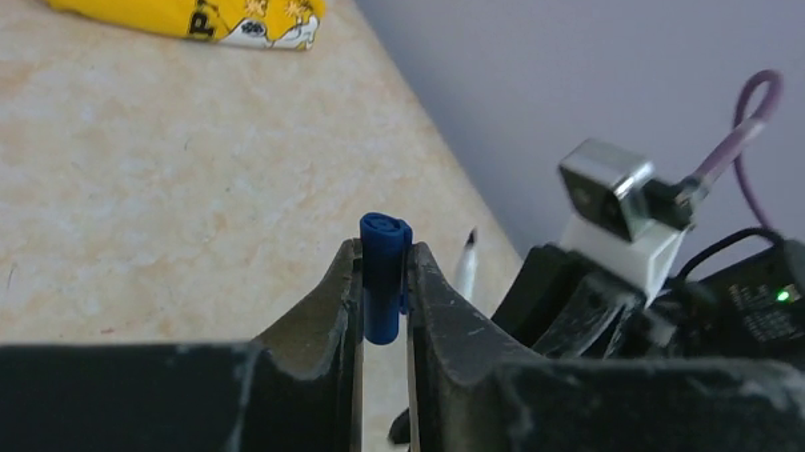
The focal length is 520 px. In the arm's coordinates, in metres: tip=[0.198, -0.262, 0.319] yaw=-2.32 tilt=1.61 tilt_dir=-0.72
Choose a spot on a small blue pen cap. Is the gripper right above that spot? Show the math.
Small blue pen cap: at (385, 235)
Where the gripper would land: (388, 255)
Offset right in the image ≈ -0.009 m
Offset up in the image ≈ -0.003 m
Image right, in the arm's axes = (cos(yaw), sin(yaw)) = (cos(-2.32), sin(-2.32)) = (-0.681, -0.732)
Image up, in the arm's axes = (-sin(yaw), cos(yaw)) = (0.732, -0.681)
Move = offset right × image right + offset up × image up = -0.009 × (-0.681, -0.732) + (-0.003) × (0.732, -0.681) = (0.004, 0.009) m
Goal = tip + move = (0.198, -0.262) + (0.004, 0.009) = (0.202, -0.253) m
Distance to move = √(0.004² + 0.009²) = 0.010 m
Lined up (within 0.02 m)? 0.010 < 0.02, so yes
